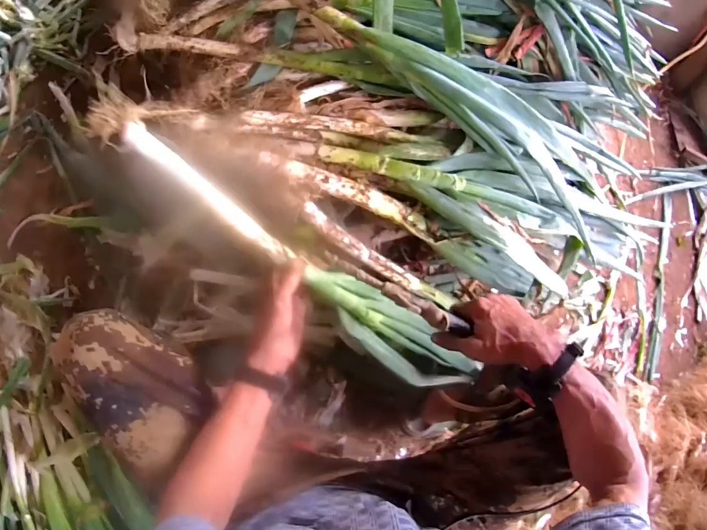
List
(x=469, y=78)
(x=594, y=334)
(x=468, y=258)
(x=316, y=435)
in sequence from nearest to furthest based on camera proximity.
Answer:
(x=469, y=78) < (x=468, y=258) < (x=316, y=435) < (x=594, y=334)

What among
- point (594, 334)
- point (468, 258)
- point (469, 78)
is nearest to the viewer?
point (469, 78)

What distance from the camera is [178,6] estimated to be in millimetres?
471

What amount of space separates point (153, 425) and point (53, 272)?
65.1cm

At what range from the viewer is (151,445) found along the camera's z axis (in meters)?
0.372

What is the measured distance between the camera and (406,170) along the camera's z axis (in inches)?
20.86

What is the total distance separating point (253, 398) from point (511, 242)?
405mm

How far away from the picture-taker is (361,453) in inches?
32.34

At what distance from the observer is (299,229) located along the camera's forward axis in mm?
512

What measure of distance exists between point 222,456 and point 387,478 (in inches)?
8.55

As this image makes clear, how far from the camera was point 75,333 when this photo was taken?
33.8cm

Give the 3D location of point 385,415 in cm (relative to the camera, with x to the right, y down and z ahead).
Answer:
(8.5, 34.0, 85.4)

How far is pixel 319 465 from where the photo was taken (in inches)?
19.15

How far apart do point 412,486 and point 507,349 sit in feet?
0.698

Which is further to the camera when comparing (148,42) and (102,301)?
(102,301)

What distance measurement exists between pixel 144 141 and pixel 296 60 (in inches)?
10.22

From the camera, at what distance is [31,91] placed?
32.56 inches

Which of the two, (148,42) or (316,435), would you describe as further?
(316,435)

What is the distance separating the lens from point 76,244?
0.786m

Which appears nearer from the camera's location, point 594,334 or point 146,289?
point 146,289

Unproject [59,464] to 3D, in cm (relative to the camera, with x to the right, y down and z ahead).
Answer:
(-62.4, 48.6, 62.8)

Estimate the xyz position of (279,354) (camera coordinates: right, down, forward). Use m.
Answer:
(-0.086, 0.109, 0.465)

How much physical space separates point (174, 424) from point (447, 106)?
1.717ft
